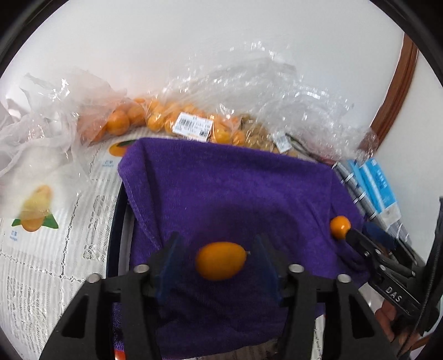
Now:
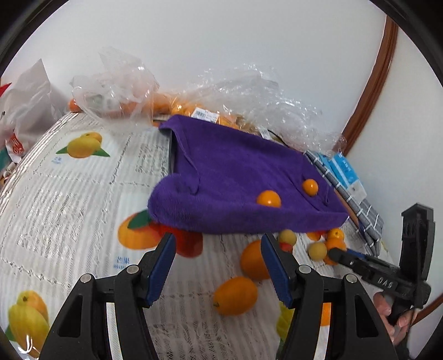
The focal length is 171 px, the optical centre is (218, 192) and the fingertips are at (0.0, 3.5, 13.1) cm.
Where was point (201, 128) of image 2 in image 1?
[180, 154]
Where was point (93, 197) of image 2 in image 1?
[49, 295]
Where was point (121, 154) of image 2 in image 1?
[70, 223]
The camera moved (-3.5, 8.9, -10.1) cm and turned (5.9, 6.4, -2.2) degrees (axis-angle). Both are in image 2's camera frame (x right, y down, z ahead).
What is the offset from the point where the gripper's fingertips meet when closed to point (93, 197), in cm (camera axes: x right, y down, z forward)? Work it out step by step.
Match in image 1: (49, 295)
Lens distortion: too large to triangulate
Depth by eye ≈ 14.5 cm
Right of the camera ≈ -13.2 cm
Down from the camera ≈ 0.5 cm
From the fingertips = (right, down, depth) − fingertips = (-13.2, 0.5, 14.5) − (0.0, 3.5, 13.1) = (-13.2, -3.0, 1.4) cm
Between the fingers? no
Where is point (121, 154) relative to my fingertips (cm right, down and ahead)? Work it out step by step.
Match in image 1: (70, 223)
Lens distortion: too large to triangulate
Depth by eye ≈ 20.6 cm
Right of the camera ≈ -13.5 cm
Down from the camera ≈ -5.3 cm
From the fingertips = (right, down, depth) − fingertips = (-13.5, -5.3, 20.6) − (0.0, 3.5, 13.1) = (-13.5, -8.8, 7.5) cm
Between the fingers? no
